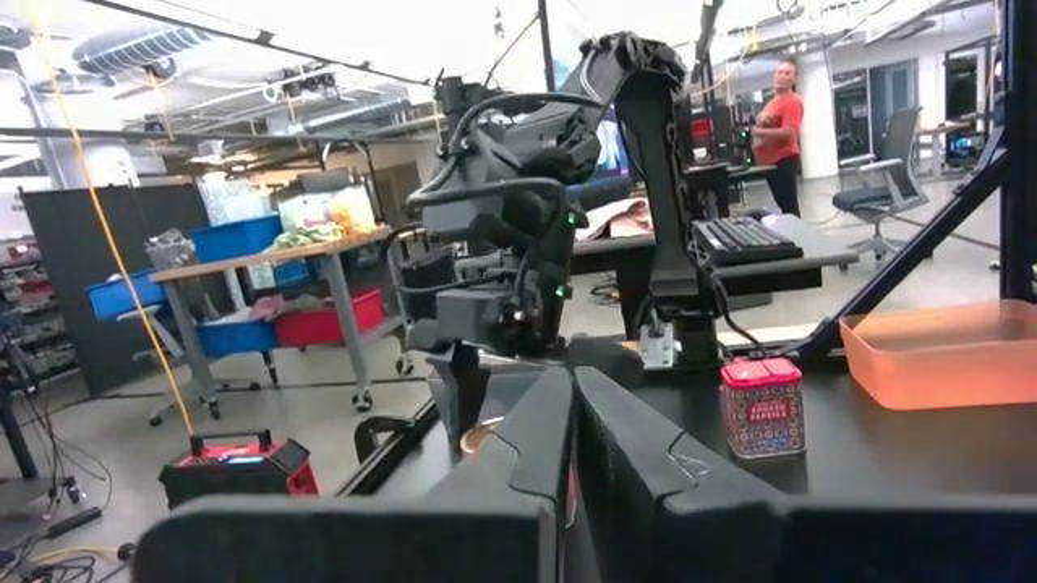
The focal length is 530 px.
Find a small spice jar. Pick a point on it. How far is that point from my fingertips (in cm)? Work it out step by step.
Where the fingertips would meet: at (572, 388), depth ≈ 11.0 cm
Small spice jar: at (762, 395), depth ≈ 48.4 cm
Ahead = object depth - fingertip depth = 48.4 - 11.0 = 37.4 cm
Right of the fingertips ≈ 21.1 cm
Down from the fingertips ≈ 7.3 cm
Total distance = √(ahead² + right² + down²) = √(37.4² + 21.1² + 7.3²) = 43.6 cm
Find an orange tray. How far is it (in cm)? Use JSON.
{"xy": [942, 357], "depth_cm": 50.7}
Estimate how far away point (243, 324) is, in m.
3.278
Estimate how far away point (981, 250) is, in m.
3.578
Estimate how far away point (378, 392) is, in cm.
329.6
